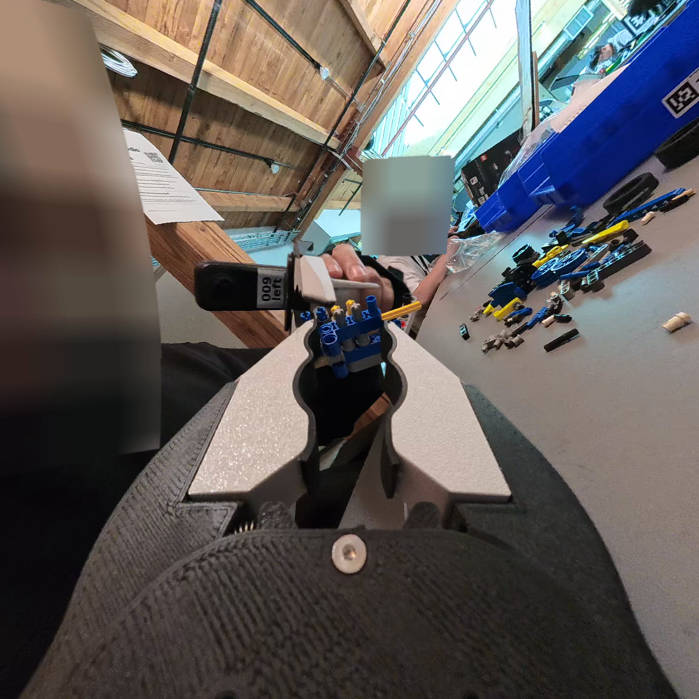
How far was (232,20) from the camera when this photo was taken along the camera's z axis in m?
2.530

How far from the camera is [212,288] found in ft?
0.865

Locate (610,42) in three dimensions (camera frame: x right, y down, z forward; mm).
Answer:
(2973, -3496, 3343)

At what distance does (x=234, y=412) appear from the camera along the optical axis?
0.269 ft

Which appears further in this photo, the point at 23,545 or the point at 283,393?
the point at 23,545

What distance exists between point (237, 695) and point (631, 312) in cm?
25.1

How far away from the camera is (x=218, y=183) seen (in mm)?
3835

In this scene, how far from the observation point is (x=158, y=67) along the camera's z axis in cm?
213.2

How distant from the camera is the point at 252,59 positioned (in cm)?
291.6

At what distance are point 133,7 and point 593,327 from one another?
132.33 inches

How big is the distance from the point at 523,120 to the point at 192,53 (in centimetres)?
273.6

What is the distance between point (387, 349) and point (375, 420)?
34.3cm

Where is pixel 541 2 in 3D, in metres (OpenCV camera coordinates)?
(2.648, -4.791, 4.052)

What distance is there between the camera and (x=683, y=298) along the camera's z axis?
6.33 inches

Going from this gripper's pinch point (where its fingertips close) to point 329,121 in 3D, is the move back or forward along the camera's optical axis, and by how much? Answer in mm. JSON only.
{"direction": "forward", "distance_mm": 4394}

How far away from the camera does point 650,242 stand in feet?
0.743

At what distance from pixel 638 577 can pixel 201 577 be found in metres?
0.127

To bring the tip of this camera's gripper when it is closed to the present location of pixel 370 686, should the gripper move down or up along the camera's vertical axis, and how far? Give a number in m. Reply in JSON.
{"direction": "down", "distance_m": 0.057}

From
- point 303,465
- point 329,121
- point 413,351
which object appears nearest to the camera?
point 303,465

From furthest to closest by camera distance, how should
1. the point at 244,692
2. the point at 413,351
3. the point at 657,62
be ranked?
the point at 657,62
the point at 413,351
the point at 244,692

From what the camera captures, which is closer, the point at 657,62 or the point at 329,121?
the point at 657,62

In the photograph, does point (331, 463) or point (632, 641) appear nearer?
point (632, 641)

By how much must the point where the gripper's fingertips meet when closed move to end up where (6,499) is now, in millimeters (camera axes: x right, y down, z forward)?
(-243, 121, 55)

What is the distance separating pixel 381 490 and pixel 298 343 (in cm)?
19.8

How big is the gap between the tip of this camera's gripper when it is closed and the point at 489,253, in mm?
744

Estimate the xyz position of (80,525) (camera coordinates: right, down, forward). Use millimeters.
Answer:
(-202, 132, 220)

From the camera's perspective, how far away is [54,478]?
0.753ft
